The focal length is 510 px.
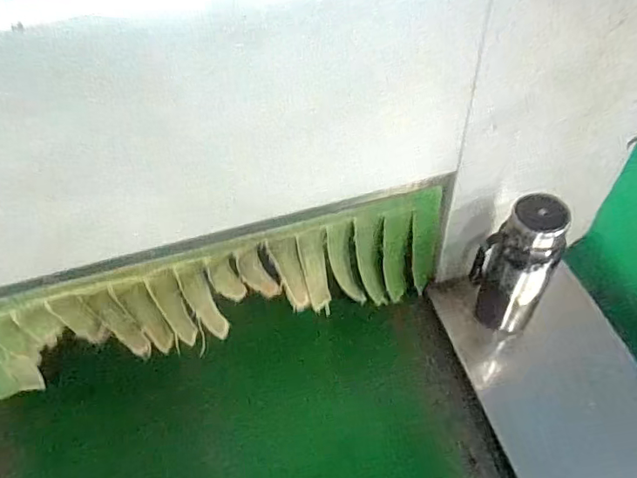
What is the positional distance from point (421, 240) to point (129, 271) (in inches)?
16.63

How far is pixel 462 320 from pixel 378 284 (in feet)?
0.478

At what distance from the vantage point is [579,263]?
1533 millimetres

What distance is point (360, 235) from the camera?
727mm

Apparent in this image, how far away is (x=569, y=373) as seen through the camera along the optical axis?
760 millimetres

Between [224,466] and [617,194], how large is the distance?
195.2 cm

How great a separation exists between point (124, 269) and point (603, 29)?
0.610 m

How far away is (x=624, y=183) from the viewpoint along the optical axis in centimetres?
207.2

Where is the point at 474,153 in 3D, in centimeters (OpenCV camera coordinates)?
(19.4, -10.6, 64.4)

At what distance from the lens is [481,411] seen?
0.736 meters

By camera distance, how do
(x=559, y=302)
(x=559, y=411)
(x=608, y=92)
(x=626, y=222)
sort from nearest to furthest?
(x=608, y=92) → (x=559, y=411) → (x=559, y=302) → (x=626, y=222)

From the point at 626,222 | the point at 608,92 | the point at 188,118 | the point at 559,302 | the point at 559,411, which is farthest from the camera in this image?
the point at 626,222

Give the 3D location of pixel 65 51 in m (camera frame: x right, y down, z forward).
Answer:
(-0.220, -0.163, 0.442)

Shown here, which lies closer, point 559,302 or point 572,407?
point 572,407

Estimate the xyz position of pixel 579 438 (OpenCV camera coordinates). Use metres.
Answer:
(0.355, 0.272, 0.708)

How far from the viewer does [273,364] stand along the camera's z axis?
82.7 cm

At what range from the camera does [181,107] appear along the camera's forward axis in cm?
51.1

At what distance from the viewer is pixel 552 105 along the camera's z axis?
62.6 centimetres

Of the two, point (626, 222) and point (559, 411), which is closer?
point (559, 411)

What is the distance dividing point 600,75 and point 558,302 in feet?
1.178

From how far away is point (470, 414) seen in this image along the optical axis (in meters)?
0.742

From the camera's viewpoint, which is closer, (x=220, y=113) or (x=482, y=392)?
(x=220, y=113)

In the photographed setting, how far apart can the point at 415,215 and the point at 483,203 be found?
0.104 m
